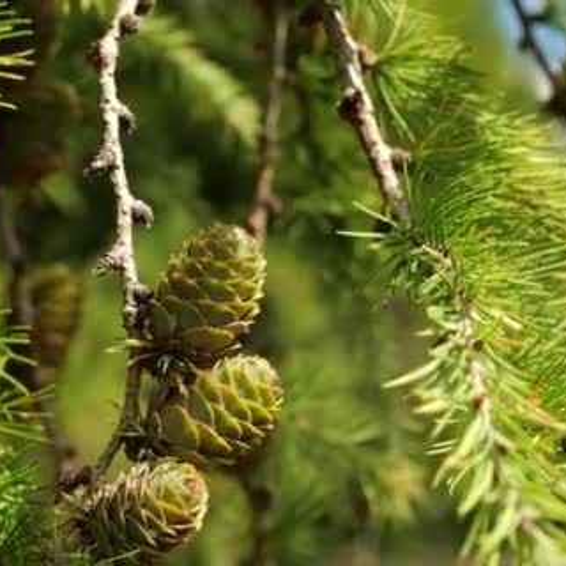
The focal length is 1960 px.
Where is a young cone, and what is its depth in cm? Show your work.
Pixel: (207, 296)
Edge pixels: (175, 354), (243, 230)
Size in the image = sqrt((243 - 175)^2 + (354 - 230)^2) = 141 px
Real size: about 2.8 cm
Distance from the camera = focal length * real size / size in the image = 1960 * 2.8 / 141 = 38.9 cm
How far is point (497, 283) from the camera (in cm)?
39.8
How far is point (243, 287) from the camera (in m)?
0.39
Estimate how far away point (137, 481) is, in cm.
37.5
